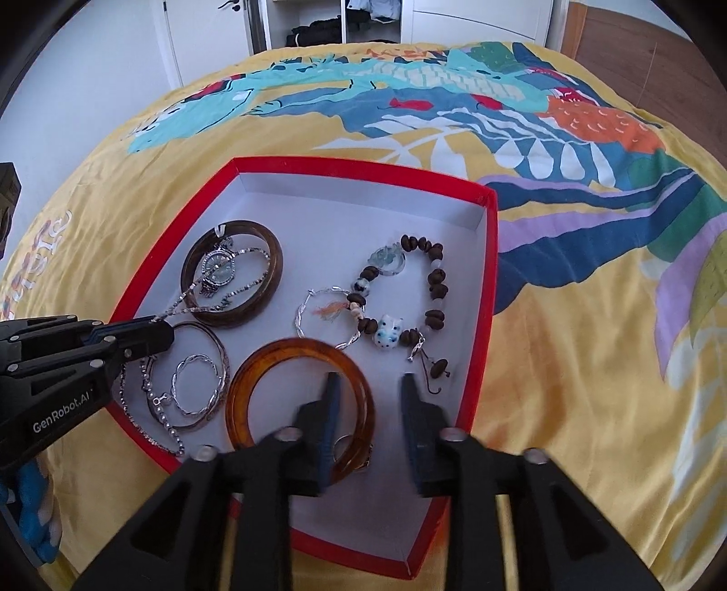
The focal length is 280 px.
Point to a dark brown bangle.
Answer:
[272, 272]

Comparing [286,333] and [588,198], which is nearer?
[286,333]

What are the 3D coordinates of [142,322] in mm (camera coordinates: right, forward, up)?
(-134, 125, -7)

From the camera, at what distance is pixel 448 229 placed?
7.14 inches

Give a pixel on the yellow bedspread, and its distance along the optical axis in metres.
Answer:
(590, 363), 0.126 metres

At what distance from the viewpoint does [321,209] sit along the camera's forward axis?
7.70 inches

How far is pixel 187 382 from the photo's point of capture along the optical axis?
0.14m

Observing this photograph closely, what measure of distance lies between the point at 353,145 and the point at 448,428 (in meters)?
0.25

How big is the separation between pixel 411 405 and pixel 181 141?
1.554ft

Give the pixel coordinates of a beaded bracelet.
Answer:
[432,282]

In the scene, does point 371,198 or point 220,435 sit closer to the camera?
point 220,435

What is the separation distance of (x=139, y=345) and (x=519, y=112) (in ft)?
1.79

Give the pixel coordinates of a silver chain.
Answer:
(181, 302)

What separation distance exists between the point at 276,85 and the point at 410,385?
60.3 cm

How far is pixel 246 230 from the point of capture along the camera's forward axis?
178mm

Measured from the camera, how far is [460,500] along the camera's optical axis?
0.05 metres

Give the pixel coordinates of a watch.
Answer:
[218,266]

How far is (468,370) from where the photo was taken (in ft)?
0.39

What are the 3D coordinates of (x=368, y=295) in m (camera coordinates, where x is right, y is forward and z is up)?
(-0.001, 0.160, 0.008)

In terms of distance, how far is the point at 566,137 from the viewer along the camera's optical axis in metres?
0.28

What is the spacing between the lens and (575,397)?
11.7 centimetres

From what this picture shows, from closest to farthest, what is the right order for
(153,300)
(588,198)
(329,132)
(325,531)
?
(325,531) → (153,300) → (588,198) → (329,132)

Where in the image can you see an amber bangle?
[288,354]
